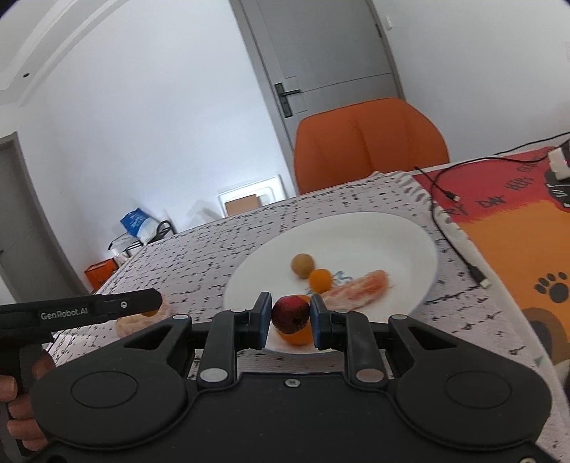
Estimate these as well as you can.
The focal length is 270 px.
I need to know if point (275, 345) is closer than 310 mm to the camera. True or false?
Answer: True
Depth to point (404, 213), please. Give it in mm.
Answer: 353
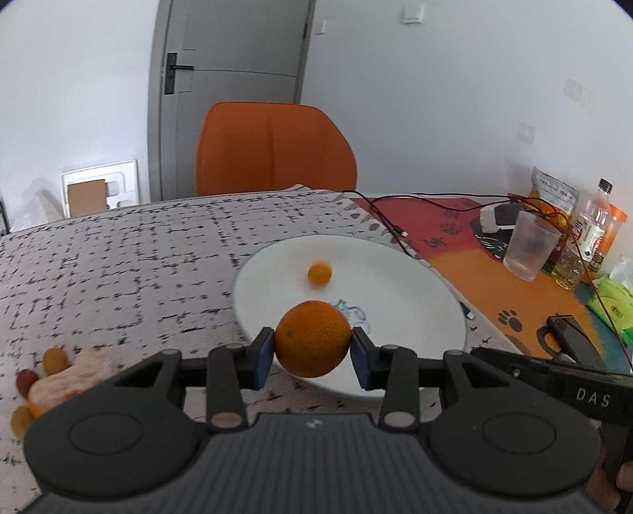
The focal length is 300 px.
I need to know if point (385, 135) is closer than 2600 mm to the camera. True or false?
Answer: True
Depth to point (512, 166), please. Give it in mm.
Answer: 653
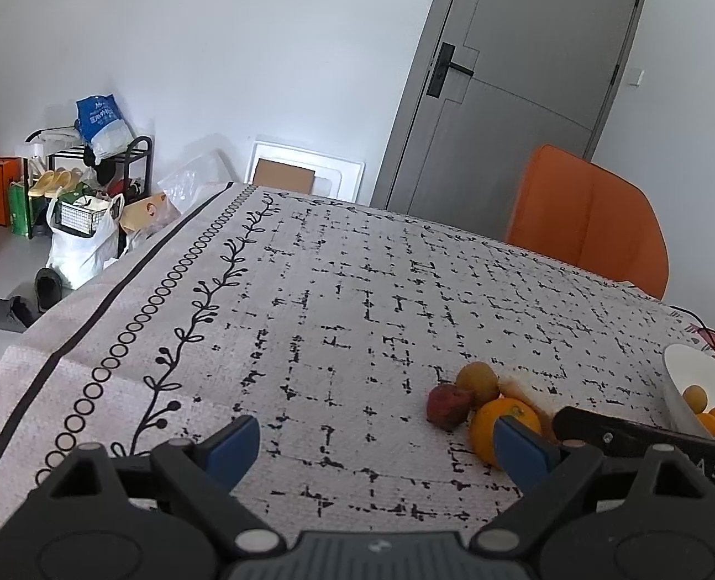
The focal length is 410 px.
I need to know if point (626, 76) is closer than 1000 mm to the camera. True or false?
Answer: False
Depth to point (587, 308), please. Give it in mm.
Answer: 412
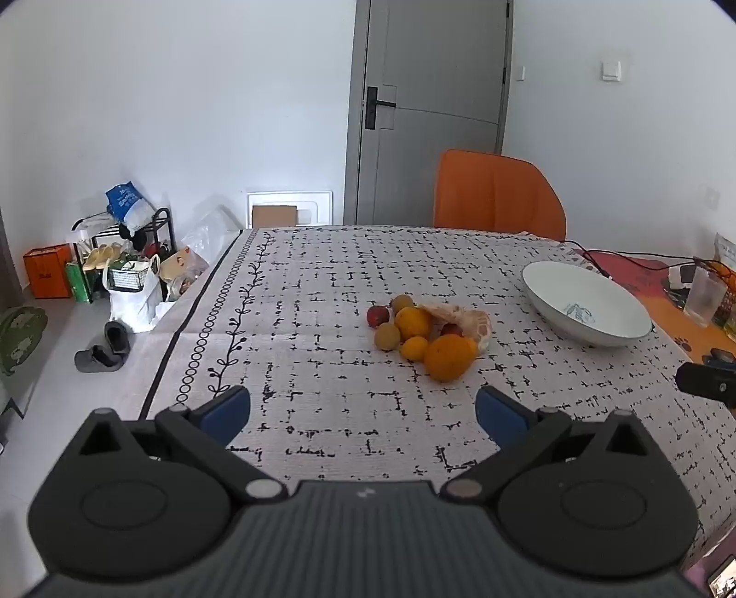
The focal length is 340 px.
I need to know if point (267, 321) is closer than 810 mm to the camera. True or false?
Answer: True
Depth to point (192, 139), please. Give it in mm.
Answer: 1503
